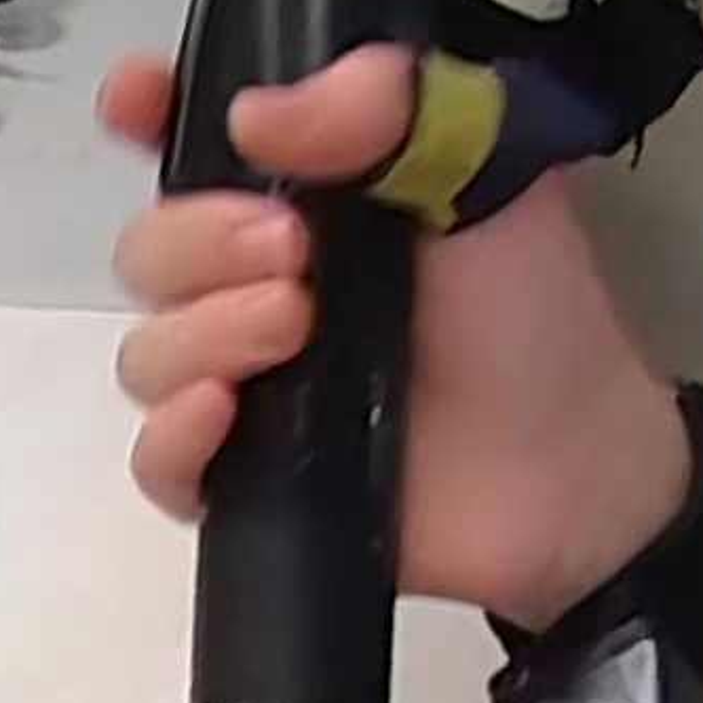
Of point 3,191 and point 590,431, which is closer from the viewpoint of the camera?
point 590,431

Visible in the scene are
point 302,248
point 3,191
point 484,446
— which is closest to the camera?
point 302,248

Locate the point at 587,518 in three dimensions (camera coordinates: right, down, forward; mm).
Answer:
(43, 30, 294)

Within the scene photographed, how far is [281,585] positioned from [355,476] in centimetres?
2.4

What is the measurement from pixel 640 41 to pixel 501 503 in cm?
115.2

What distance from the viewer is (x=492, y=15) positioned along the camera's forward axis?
1.166 metres

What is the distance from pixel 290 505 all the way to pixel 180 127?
0.070 meters

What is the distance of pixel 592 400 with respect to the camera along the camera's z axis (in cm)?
28.6

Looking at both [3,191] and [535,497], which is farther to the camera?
[3,191]

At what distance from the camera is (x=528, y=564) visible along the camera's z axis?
11.65 inches

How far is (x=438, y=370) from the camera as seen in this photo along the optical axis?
11.16 inches

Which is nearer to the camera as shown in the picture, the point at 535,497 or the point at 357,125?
the point at 357,125

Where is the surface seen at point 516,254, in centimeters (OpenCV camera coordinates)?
(2.8, -1.6, 27.6)

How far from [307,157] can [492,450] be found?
6.4 cm

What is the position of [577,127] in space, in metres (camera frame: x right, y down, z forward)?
(0.192, -0.190, 1.389)

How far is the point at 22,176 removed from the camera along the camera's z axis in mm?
541

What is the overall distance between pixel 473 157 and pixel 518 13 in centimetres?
96.0

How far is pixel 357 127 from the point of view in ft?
0.855

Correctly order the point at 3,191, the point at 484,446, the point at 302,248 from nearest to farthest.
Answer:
the point at 302,248
the point at 484,446
the point at 3,191

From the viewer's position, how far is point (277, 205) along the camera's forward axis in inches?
10.30

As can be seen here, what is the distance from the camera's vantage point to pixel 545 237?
0.898 ft

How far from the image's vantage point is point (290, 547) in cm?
28.0

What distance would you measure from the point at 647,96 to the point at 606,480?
3.892ft
